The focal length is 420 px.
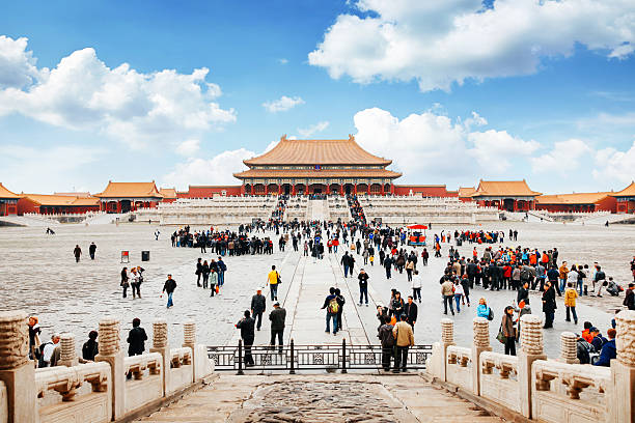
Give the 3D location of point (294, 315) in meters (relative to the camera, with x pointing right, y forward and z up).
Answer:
(-0.61, 10.91, -2.72)

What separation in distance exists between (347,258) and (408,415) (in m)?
11.8

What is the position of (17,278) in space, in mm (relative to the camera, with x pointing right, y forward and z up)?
(-11988, 16672, -2671)

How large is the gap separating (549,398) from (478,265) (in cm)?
1151

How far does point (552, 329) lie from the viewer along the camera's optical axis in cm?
970

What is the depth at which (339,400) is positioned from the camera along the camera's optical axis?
500cm

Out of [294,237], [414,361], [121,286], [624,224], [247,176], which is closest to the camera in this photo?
[414,361]

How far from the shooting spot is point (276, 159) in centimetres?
7462

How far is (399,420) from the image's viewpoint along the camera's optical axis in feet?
14.2

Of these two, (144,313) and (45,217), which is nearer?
(144,313)

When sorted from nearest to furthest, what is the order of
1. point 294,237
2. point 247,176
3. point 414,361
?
point 414,361 → point 294,237 → point 247,176

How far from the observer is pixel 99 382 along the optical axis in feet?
14.8

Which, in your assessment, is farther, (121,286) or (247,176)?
(247,176)

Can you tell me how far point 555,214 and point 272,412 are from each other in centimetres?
6702

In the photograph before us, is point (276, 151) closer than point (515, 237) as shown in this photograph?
No

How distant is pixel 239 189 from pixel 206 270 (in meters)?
59.3

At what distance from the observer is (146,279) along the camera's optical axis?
16.3m

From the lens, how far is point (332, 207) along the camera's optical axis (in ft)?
168

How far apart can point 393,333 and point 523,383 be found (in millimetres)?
3007

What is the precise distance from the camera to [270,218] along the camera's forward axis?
45.2m

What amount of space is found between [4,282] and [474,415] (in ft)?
57.1

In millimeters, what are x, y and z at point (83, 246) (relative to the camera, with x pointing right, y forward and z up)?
(-16558, 29562, -2460)

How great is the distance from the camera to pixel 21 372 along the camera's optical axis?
3.50m
